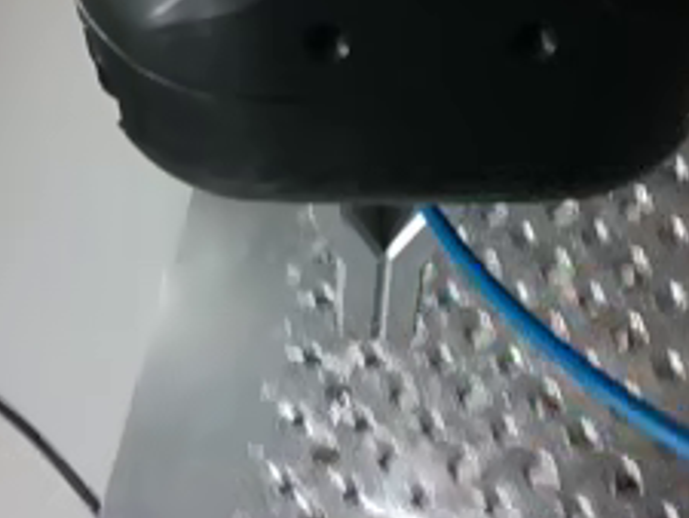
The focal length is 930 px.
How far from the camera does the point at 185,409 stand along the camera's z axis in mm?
292

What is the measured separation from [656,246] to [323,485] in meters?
0.115

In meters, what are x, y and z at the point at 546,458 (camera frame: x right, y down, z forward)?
(0.053, 0.052, 0.246)

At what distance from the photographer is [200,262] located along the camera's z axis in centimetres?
31.6

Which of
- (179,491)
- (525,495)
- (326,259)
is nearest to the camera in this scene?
(525,495)

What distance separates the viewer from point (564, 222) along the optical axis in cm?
27.5

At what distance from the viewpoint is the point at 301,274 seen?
30.0 cm

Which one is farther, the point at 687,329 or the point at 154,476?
the point at 154,476

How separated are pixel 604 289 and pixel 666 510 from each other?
0.061m

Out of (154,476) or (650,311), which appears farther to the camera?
(154,476)

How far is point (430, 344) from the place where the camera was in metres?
0.273

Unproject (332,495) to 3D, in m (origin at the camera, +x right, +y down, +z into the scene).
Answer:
(-0.003, 0.067, 0.262)

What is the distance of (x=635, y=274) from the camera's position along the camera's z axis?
0.260 m

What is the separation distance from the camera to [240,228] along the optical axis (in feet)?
1.041

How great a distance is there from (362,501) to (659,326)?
93 millimetres

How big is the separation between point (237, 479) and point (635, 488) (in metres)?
0.112

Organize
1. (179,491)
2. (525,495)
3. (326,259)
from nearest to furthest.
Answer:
(525,495) → (179,491) → (326,259)

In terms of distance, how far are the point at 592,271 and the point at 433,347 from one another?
50 millimetres

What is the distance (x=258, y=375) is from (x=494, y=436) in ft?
0.251

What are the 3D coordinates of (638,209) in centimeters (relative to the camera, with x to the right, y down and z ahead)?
(8.3, -1.4, 26.7)

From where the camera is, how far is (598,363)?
25.2 centimetres

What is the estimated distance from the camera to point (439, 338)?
273 millimetres

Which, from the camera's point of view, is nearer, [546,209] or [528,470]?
[528,470]
